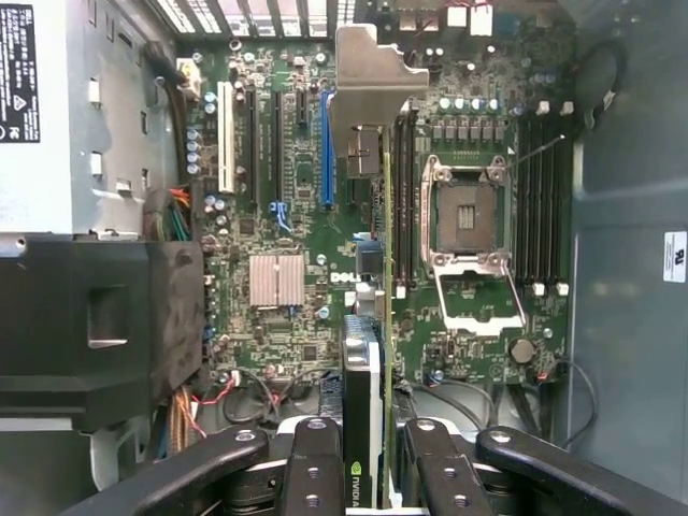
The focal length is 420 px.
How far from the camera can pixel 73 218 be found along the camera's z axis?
0.676 ft

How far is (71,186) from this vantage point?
0.204m

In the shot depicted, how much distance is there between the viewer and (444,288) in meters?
0.358

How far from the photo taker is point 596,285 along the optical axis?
328 millimetres

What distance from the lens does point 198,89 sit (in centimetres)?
33.9

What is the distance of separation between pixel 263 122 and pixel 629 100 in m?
0.271

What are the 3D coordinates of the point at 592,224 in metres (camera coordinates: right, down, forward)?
(0.197, -0.031, 0.331)

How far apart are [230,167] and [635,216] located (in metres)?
0.296

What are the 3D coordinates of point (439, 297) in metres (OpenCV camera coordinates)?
(0.074, 0.026, 0.325)

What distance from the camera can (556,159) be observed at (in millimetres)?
354

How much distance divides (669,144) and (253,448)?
298 millimetres

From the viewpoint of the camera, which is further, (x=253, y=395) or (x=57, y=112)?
(x=253, y=395)

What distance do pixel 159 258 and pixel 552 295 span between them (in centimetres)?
30.0

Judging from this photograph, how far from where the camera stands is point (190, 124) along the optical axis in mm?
344

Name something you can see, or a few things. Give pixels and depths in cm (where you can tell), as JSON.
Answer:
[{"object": "CPU socket", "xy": [467, 214], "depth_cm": 35.4}, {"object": "silver bracket", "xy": [373, 76]}, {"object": "gpu", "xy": [362, 366], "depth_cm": 12.4}]

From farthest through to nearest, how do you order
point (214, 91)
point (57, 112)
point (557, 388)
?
point (557, 388) > point (214, 91) > point (57, 112)

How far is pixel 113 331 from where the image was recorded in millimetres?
223

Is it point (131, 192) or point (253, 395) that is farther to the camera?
point (253, 395)
